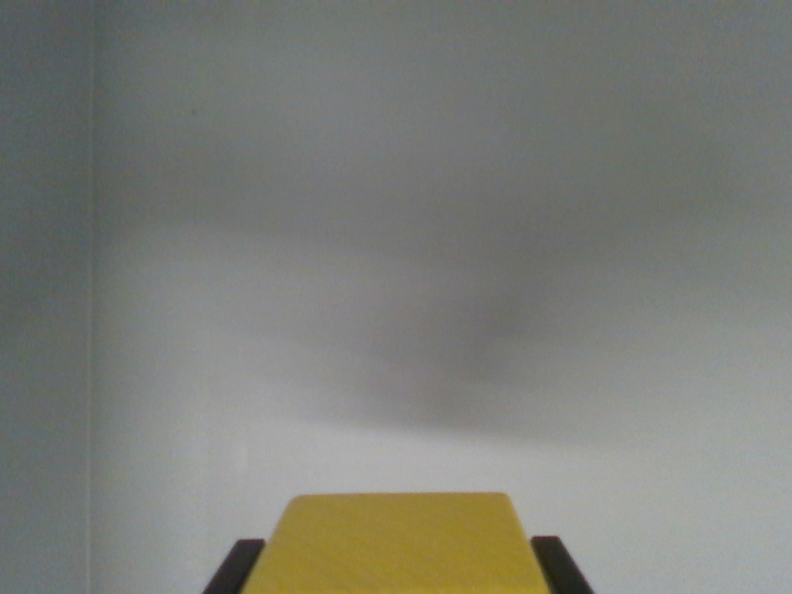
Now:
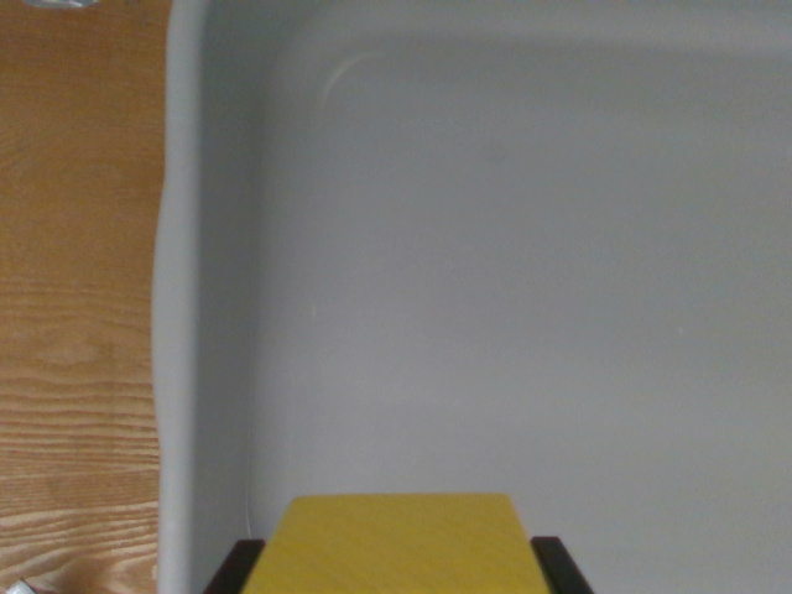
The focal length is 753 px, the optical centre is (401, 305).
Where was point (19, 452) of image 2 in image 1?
out of view
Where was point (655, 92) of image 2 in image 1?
out of view
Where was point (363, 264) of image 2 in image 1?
[351, 349]
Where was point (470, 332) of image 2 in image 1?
[590, 499]
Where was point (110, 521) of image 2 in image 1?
out of view
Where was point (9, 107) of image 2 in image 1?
out of view
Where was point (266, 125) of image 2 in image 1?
[129, 38]
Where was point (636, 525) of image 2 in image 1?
out of view
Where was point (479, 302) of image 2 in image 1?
[610, 434]
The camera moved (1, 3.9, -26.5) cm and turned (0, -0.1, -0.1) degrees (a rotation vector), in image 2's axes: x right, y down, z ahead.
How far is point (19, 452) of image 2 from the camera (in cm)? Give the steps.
Match in image 1: out of view, so can't triangulate
Estimated depth: about 50.4 cm
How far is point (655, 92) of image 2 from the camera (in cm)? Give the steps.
Match in image 1: out of view, so can't triangulate
Estimated depth: about 47.5 cm
